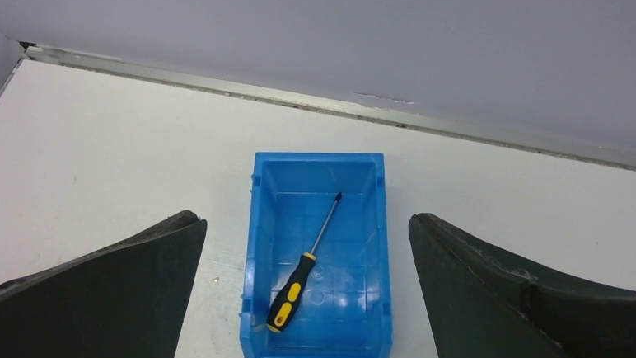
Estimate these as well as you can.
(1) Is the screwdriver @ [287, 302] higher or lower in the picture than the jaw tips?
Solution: lower
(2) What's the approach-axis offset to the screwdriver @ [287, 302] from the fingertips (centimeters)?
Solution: around 7.8 centimeters
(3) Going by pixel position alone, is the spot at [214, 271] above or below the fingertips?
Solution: below
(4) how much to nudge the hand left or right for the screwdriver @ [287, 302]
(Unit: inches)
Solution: 1.1 inches left
